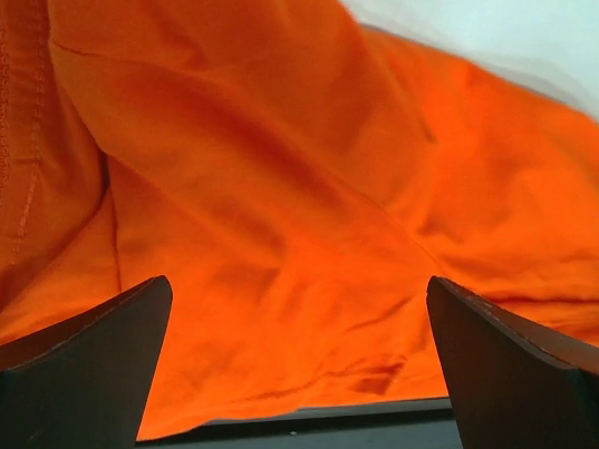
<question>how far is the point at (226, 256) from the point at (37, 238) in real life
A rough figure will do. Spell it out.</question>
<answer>three inches</answer>
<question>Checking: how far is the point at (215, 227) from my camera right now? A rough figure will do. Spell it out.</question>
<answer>seven inches</answer>
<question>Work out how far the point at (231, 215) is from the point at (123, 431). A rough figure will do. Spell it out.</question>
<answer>three inches</answer>
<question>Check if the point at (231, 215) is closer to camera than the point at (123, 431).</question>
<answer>no</answer>
